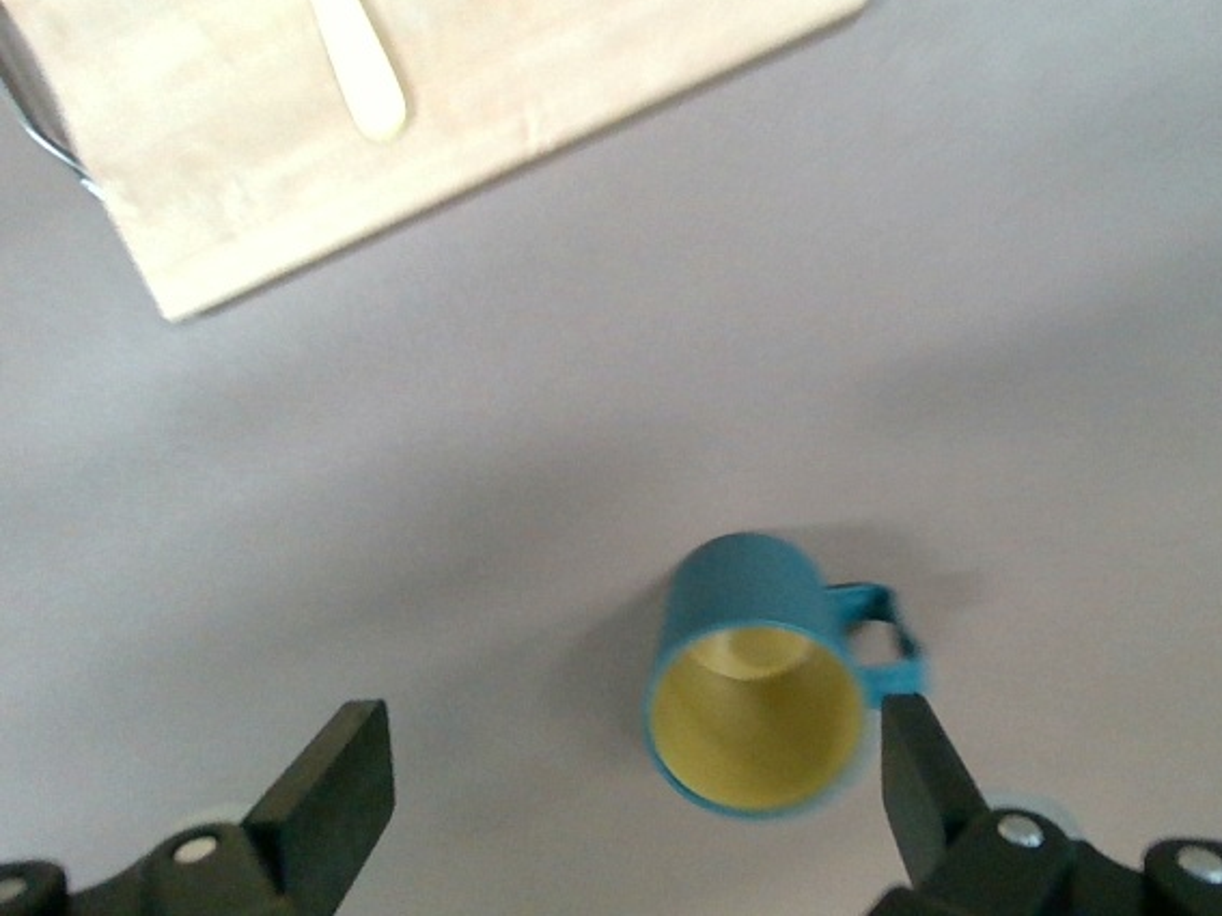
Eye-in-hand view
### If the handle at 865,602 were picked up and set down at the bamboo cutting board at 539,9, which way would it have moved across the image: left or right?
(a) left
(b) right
(a)

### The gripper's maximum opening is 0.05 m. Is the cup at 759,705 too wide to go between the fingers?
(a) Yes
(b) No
(a)

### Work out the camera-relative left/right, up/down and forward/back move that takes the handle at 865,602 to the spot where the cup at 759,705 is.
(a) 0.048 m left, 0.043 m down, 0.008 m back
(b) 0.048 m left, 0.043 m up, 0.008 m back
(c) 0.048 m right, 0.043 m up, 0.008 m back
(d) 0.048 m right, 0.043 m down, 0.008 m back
(a)

